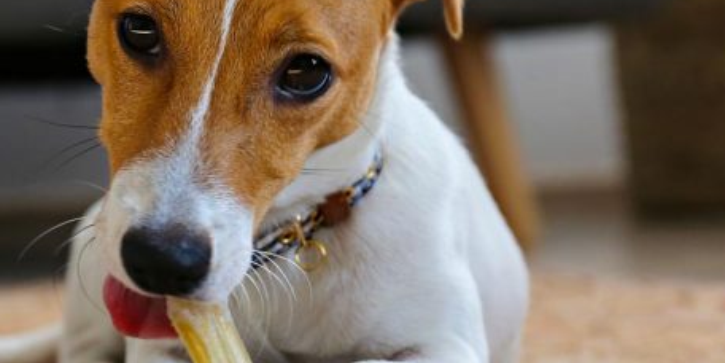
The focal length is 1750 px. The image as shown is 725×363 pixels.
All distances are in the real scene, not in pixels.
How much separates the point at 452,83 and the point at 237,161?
185 cm

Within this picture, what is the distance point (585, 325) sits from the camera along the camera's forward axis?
76.9 inches

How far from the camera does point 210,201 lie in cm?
99

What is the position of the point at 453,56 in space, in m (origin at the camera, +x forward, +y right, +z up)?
(2.83, 0.15, 0.20)

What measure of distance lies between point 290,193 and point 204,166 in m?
0.14

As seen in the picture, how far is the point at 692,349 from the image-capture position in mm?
1748

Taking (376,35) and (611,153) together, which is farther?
(611,153)

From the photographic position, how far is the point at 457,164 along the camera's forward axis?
1.32 m

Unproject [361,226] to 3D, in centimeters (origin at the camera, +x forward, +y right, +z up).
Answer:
(117, 0, -3)

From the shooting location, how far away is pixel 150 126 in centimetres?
103

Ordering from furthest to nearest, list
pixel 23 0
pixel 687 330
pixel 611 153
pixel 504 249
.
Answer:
pixel 611 153 > pixel 23 0 > pixel 687 330 > pixel 504 249

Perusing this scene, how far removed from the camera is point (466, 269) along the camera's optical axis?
1227mm

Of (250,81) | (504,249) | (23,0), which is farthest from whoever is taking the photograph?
(23,0)

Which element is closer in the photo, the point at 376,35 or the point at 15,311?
the point at 376,35

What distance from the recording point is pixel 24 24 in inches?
93.4

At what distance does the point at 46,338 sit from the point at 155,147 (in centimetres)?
55

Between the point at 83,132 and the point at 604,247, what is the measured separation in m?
1.15

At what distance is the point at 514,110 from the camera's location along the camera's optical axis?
14.5ft

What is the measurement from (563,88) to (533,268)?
191 centimetres

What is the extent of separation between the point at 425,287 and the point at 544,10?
5.47 ft

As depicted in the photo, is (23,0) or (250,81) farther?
(23,0)

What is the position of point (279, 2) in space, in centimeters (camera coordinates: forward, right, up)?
(106, -5, 11)

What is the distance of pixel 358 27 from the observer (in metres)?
1.12
